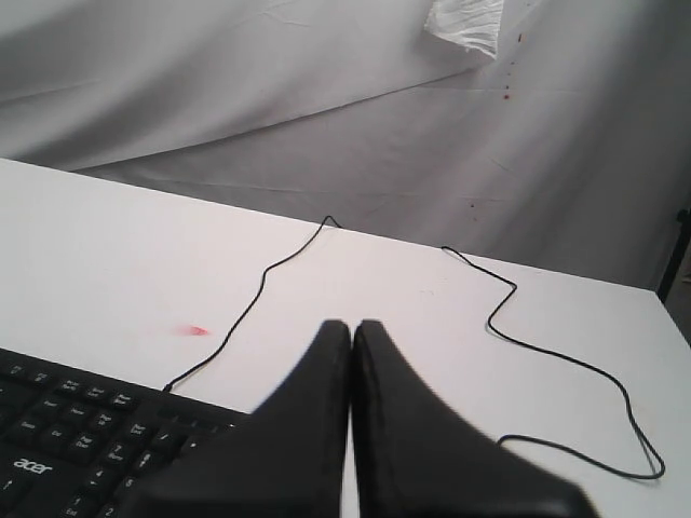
Query: Work out how far point (314,59) is from the camera's viewpoint. Use centimeters.
Result: 110.2 cm
Query: How much distance separates the camera from point (200,331)? Use centimeters.
Result: 47.5 cm
Query: What's the length of the vector from point (56,316) to point (185,288)? Use centimeters.
Result: 11.5 cm
Query: Pick the farther one: point (187,84) or point (56,316).
Result: point (187,84)
Query: Estimate the distance from the camera to point (658,127). Use centimeters.
Result: 109.2 cm
Query: What's the distance to point (212,315) from the camera position? Use centimeters.
Result: 50.0 cm
Query: Checking: how far is point (187,84) from point (200,331)? Use centimeters.
Result: 81.4 cm
Query: Checking: how far is point (185,288) from my camera right now? Use centimeters.
Result: 53.5 cm
